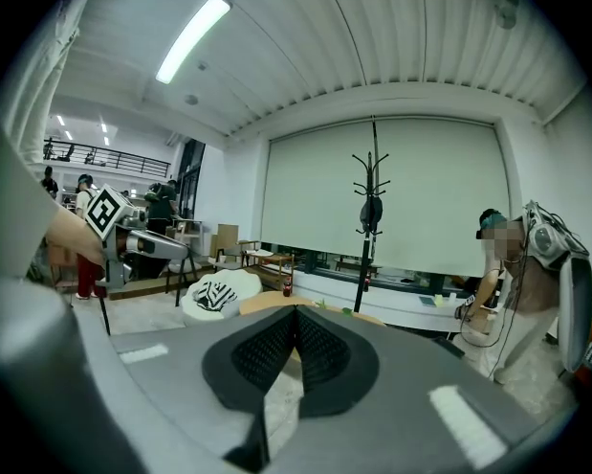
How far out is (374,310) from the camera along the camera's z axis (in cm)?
131.1

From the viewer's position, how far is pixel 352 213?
1618mm

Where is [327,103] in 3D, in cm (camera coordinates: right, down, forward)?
(39.8, -168.8, 142.2)

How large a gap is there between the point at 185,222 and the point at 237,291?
188.4 cm

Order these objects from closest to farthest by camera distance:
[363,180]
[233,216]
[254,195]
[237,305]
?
[237,305] < [363,180] < [254,195] < [233,216]

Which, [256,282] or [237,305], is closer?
[237,305]

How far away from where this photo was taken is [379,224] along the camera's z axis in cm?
146.0

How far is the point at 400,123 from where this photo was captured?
49.09 inches

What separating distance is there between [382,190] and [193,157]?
619.3 centimetres

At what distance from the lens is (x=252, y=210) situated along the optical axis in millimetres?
2177

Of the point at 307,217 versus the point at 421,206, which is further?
the point at 307,217

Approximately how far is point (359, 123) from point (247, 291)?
2444 millimetres

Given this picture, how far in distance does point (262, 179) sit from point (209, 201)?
4.953ft

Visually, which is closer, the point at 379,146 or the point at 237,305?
the point at 237,305

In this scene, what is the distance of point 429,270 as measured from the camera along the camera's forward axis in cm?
117.1

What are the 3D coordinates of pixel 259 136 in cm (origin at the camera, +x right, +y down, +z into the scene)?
(-62.1, -170.4, 213.0)

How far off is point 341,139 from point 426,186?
3.867 ft

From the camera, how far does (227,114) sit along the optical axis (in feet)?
6.05

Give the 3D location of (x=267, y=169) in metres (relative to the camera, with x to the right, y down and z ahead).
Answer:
(-0.484, -1.140, 2.276)

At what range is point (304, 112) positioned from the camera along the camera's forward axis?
5.226 feet

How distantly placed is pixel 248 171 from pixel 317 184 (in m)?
1.23

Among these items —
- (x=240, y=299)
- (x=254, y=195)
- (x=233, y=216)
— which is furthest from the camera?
(x=233, y=216)

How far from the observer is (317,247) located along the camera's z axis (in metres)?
1.85
